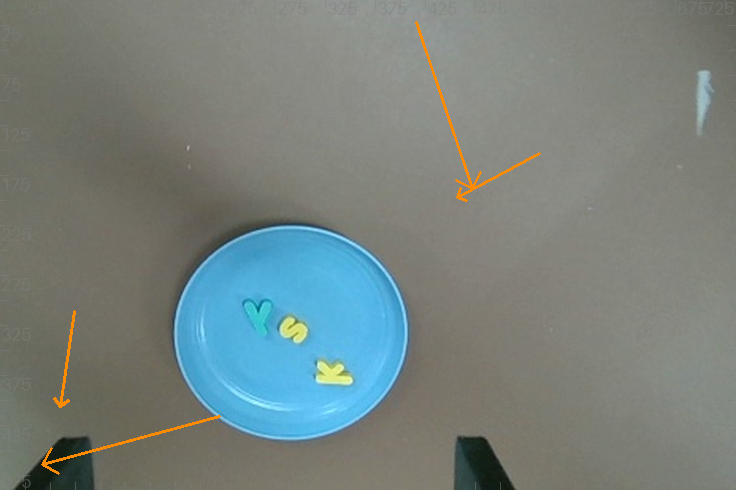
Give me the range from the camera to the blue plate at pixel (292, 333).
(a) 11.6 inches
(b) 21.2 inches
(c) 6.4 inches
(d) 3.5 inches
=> (b) 21.2 inches
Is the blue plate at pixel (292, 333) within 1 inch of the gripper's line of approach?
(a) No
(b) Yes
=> (a) No
